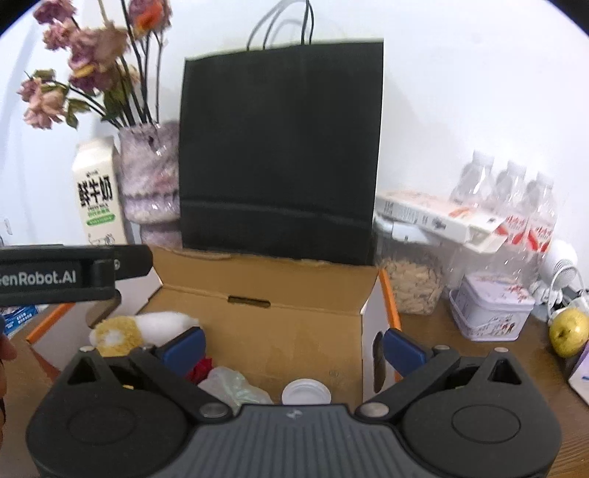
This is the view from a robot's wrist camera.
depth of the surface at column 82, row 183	31 cm
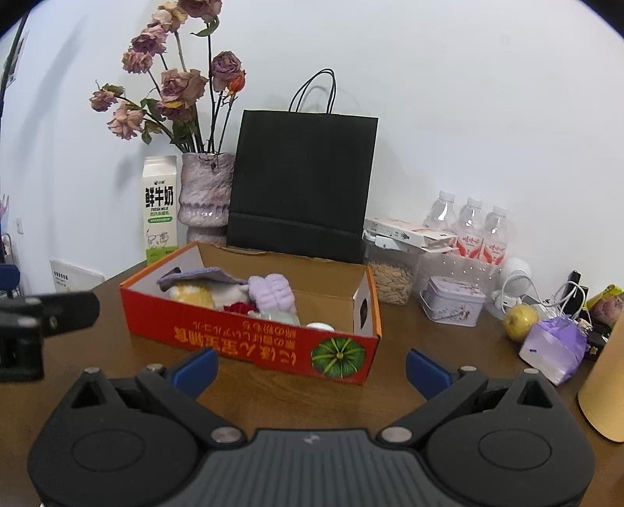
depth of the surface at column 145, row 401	7 cm
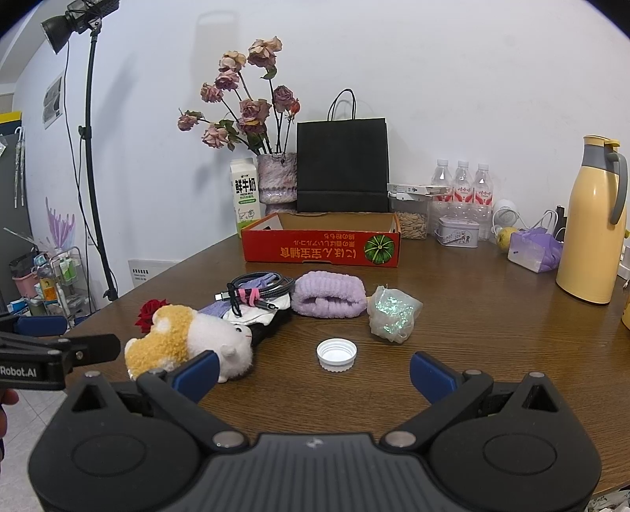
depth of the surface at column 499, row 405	8 cm
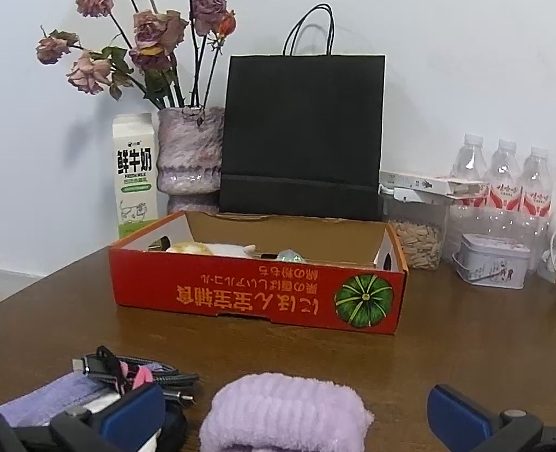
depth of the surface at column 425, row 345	38 cm
